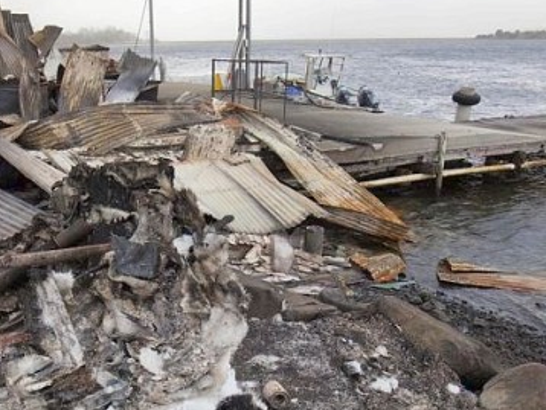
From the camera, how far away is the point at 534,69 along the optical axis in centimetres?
8265

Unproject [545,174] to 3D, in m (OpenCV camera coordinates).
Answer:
(7.53, -0.75, 19.27)

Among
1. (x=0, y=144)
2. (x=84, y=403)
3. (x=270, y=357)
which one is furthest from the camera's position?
(x=0, y=144)

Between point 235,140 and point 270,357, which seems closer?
point 270,357

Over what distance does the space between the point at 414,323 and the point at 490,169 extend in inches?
435

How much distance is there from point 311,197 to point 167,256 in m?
6.57

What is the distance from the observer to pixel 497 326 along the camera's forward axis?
919cm

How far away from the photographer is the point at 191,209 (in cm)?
540

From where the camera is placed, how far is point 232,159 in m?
11.3

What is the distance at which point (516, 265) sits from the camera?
40.4 ft

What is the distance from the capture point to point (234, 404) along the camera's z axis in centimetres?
427

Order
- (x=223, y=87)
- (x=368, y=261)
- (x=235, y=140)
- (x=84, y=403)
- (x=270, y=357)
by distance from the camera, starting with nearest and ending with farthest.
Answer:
(x=84, y=403)
(x=270, y=357)
(x=368, y=261)
(x=235, y=140)
(x=223, y=87)

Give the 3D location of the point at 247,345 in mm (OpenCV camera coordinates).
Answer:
(-230, 1269, 5747)

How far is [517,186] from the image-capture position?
1786 cm

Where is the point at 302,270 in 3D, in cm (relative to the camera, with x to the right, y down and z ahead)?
(39, 92, 894)

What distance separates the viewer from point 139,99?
15.8 m

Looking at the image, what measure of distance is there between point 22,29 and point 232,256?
32.9 feet

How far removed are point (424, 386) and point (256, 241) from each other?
4.19 meters

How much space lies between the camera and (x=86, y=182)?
5266 mm

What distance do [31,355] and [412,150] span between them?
12.7 meters

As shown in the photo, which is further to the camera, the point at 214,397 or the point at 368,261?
the point at 368,261

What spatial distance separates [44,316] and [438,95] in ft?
156
